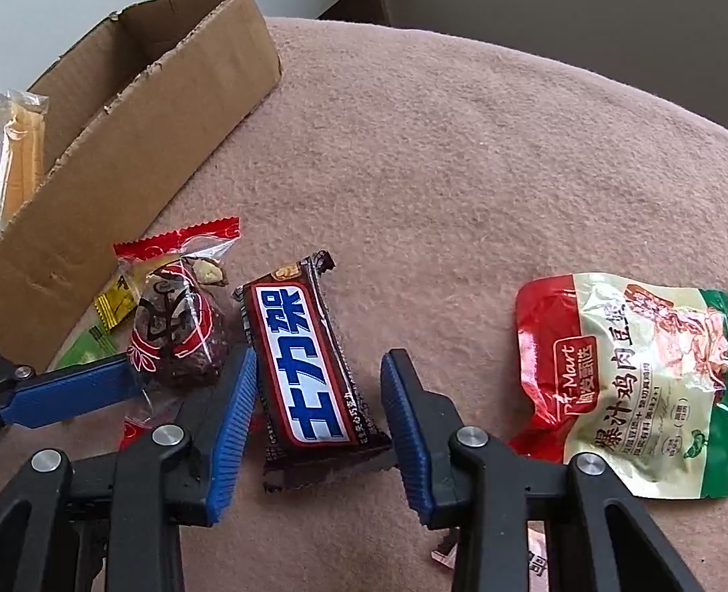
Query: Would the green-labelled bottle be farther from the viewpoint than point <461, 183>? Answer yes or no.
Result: not in view
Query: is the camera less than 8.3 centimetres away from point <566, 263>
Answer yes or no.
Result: no
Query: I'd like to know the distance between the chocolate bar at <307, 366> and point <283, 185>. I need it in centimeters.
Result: 9.4
